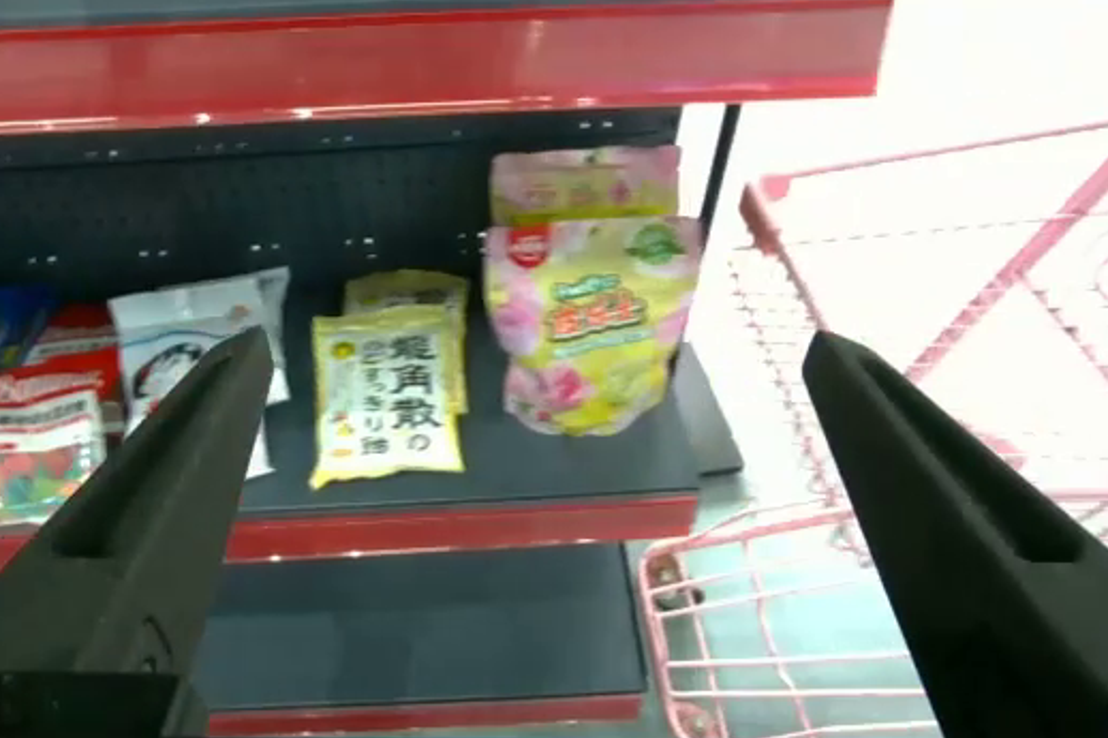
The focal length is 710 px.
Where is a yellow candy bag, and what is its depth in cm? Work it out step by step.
Position in the image: (381, 351)
Edge pixels: (320, 400), (448, 392)
Apparent size = sqrt((448 - 320)**2 + (400 - 392)**2) = 128 px
Actual size ~ 11.9 cm
Distance = focal length * actual size / apparent size = 710 * 11.9 / 128 = 66.0 cm
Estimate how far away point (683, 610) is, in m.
0.995
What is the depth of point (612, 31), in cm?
28.9
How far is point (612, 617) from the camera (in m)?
0.937
